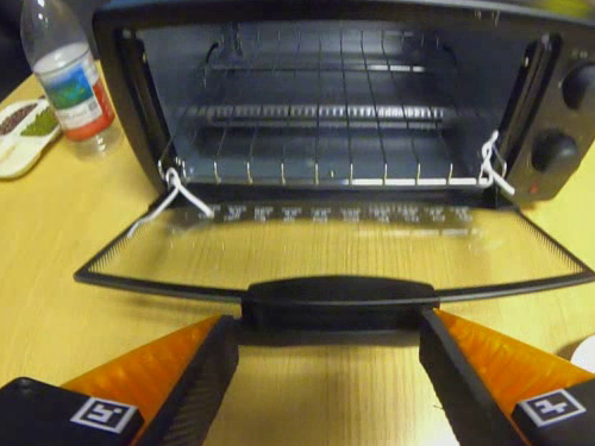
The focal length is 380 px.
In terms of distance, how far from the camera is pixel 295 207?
304 mm

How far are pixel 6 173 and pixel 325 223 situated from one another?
0.382 metres

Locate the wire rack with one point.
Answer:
[320, 163]

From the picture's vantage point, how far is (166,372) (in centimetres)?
10.9

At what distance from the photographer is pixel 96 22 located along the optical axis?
16.6 cm

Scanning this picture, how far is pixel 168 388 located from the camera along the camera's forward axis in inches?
3.94

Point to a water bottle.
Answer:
(64, 67)

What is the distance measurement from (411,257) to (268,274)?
107mm

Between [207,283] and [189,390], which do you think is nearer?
[189,390]

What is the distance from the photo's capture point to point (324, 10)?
6.08 inches

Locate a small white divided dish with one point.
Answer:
[8, 139]

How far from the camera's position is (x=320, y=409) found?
210mm

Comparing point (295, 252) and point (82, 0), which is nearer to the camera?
point (295, 252)

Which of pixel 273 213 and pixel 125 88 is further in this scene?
pixel 273 213

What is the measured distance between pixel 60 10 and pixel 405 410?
17.55 inches

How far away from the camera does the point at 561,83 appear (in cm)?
17.7

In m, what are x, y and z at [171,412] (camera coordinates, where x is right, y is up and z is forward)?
(-0.034, -0.061, 0.088)

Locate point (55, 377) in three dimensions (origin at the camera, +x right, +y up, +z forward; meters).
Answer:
(-0.177, -0.142, 0.214)

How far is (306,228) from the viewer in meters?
0.308

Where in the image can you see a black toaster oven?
(369,73)

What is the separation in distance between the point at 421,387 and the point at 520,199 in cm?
18.3
